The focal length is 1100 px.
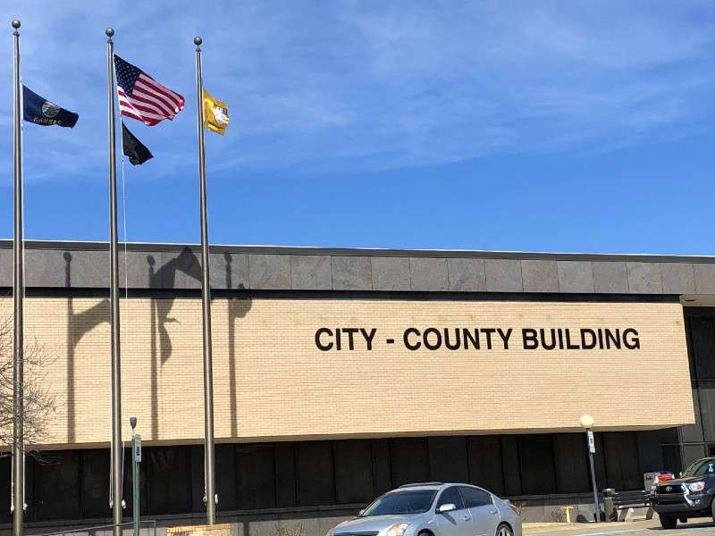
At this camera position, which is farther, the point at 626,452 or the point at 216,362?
the point at 626,452

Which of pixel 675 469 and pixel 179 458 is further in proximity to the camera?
pixel 675 469

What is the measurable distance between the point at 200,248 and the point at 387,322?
629 cm

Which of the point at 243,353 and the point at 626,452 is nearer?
the point at 243,353

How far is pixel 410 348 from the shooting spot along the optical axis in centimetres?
3438

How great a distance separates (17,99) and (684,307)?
81.6 ft

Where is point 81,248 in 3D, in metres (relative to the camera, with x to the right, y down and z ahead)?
(-8.03, -0.56, 32.09)

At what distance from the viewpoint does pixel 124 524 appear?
77.6ft

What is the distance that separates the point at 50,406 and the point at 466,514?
566 inches

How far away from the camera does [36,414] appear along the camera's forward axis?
29.8 m

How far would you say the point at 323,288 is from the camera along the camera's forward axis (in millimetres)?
34219

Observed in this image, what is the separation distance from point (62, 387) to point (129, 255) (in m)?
4.33

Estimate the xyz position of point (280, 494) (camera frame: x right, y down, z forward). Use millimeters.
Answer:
(-2414, 7074, 34406)

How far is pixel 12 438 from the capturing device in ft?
86.8

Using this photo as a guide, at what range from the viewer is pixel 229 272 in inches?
1308

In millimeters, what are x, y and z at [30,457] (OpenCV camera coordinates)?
(-9542, 5548, 32188)

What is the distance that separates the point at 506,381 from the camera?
115 feet

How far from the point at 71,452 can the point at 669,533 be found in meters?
17.5

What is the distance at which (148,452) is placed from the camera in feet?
110

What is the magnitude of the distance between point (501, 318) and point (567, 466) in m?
6.17

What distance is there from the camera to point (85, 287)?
31703mm
